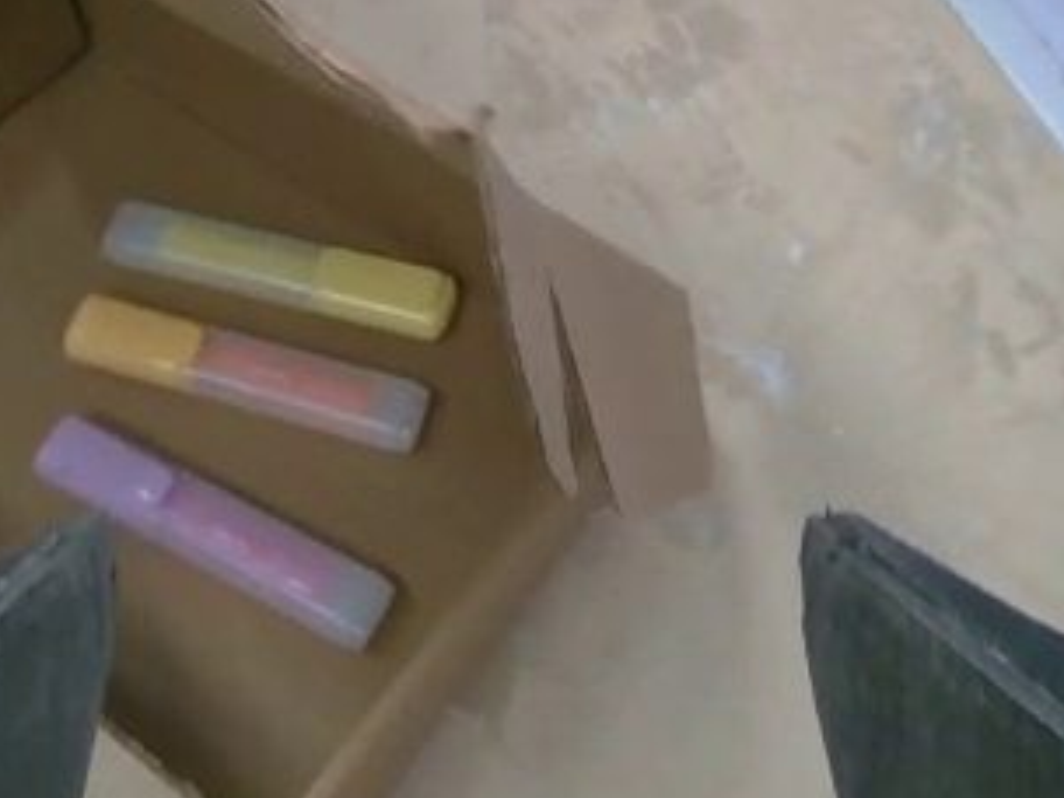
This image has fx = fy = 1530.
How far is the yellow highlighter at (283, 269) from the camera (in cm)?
53.6
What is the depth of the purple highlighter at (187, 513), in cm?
47.4
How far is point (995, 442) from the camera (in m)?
0.482
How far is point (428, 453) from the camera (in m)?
0.479
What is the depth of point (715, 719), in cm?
43.6
